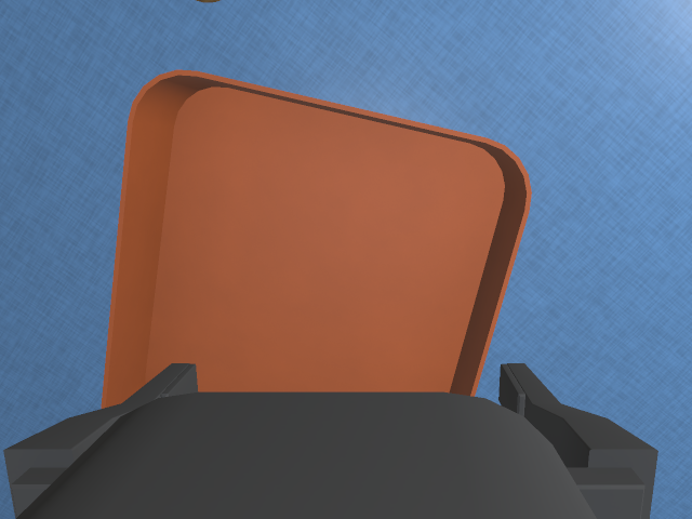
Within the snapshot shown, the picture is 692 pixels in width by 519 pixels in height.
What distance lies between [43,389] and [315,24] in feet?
1.00

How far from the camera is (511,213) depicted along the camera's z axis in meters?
0.26

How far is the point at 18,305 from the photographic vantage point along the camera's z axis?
1.096ft

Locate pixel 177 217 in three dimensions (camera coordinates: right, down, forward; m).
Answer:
(-0.104, -0.026, 0.307)

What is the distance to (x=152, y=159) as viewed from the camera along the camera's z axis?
0.28m

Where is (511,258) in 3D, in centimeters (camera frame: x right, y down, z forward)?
(8.8, 0.0, 24.7)

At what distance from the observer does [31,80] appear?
0.30m

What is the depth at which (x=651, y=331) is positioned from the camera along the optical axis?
0.30m

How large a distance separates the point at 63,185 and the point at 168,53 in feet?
0.35

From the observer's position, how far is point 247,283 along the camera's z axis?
31.4cm

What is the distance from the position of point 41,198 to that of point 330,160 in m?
0.18

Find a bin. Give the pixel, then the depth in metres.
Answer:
(305, 244), 0.304 metres

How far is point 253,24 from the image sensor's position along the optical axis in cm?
28.0

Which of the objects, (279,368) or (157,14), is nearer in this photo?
(157,14)

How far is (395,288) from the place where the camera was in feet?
1.00
